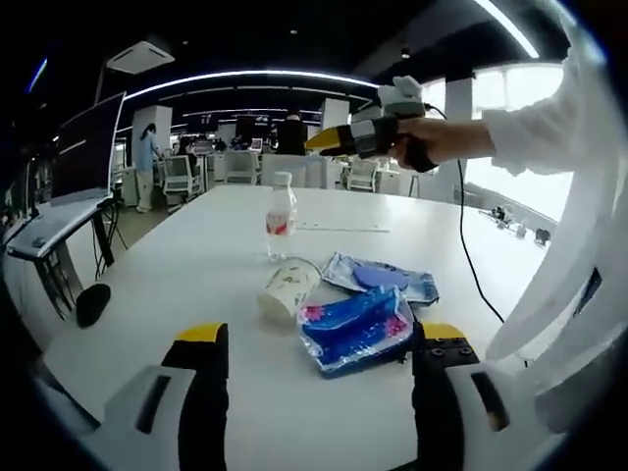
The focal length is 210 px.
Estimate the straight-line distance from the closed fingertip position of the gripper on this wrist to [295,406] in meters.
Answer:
0.13

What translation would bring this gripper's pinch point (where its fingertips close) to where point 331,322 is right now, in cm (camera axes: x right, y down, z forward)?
(1.6, 5.9, 11.5)

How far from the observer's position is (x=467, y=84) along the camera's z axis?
1.83 meters

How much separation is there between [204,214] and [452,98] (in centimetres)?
354.7

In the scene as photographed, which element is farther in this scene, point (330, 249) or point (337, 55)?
point (337, 55)

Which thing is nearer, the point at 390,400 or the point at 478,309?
the point at 390,400

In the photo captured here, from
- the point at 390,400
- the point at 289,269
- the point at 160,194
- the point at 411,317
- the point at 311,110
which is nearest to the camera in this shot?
the point at 390,400

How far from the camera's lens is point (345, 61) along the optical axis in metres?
2.87

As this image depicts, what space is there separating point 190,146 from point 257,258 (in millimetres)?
2986

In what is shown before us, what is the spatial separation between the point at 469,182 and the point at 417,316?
2.85 meters

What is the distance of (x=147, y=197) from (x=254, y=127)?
2.26 meters

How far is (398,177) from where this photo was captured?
3437 millimetres

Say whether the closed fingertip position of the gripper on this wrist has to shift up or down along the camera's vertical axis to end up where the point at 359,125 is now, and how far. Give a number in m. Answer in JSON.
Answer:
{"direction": "up", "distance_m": 0.201}

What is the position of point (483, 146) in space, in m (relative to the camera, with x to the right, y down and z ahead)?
(0.211, -0.113, 0.189)

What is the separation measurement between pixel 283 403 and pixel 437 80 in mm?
4357

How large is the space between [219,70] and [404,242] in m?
4.67

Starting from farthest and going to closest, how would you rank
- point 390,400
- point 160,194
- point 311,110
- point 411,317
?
point 311,110 → point 160,194 → point 411,317 → point 390,400

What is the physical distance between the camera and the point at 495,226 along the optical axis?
93.2cm

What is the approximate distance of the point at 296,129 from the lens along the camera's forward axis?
6.601ft

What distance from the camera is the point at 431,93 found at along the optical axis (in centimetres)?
276.3

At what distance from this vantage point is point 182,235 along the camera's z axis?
0.47 m

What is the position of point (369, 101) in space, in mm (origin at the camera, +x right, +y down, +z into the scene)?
(1402, -3771, 4945)

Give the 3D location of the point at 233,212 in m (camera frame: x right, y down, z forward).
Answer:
(-0.302, -0.073, 0.671)

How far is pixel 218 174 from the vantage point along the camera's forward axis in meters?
4.27

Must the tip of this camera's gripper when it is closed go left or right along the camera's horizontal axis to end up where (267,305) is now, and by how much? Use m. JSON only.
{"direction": "left", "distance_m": 0.067}

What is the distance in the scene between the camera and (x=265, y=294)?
0.25 meters
